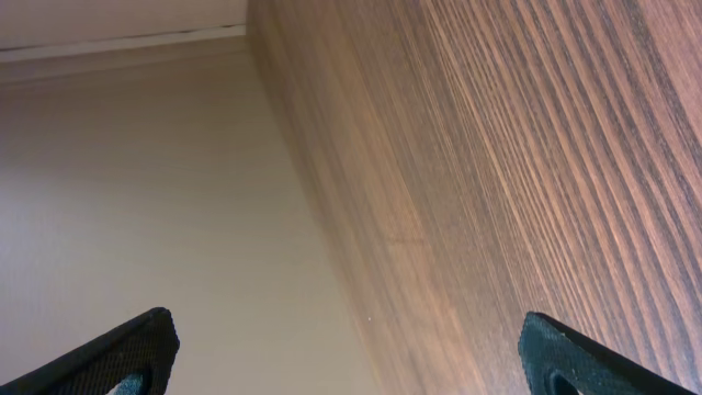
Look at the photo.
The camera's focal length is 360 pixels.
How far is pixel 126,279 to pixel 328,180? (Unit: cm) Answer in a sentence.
The distance of pixel 126,279 from pixel 328,180 is about 37.2 centimetres.
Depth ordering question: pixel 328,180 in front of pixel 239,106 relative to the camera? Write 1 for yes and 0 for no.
1
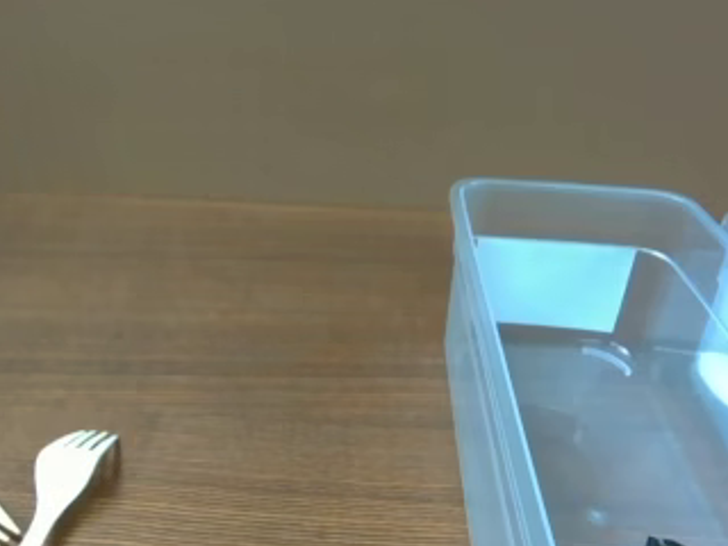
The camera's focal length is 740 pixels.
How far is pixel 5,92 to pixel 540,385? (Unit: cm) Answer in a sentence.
The distance of pixel 5,92 from pixel 540,385 is about 45.6 centimetres.
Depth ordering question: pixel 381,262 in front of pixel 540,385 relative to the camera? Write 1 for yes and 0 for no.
0
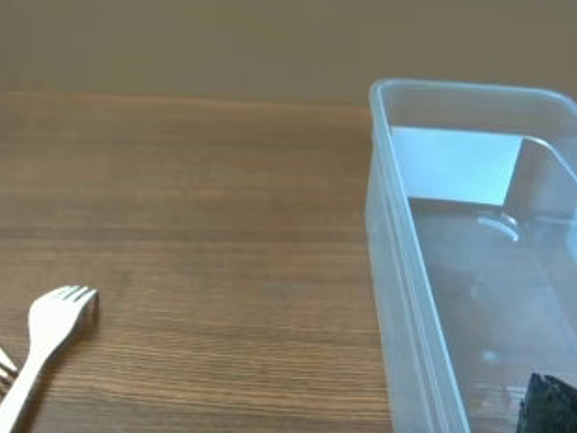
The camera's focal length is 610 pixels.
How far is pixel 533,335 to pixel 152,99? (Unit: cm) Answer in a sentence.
The distance of pixel 533,335 from pixel 152,99 is about 40.4 centimetres.
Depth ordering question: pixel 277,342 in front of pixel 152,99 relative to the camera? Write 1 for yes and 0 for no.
1
